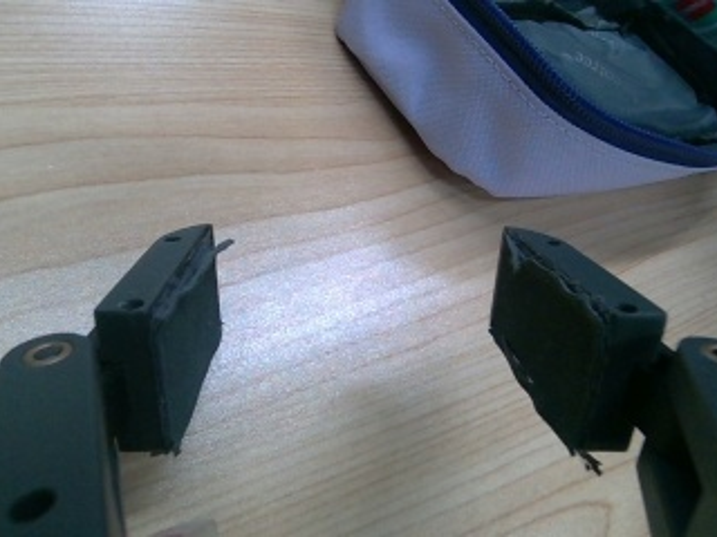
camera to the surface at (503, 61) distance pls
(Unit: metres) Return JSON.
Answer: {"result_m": 0.133}
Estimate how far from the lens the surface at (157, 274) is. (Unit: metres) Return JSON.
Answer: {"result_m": 0.073}
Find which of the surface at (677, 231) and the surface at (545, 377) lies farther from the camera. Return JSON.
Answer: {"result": "surface at (677, 231)"}
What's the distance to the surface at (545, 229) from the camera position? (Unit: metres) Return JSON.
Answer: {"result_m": 0.176}
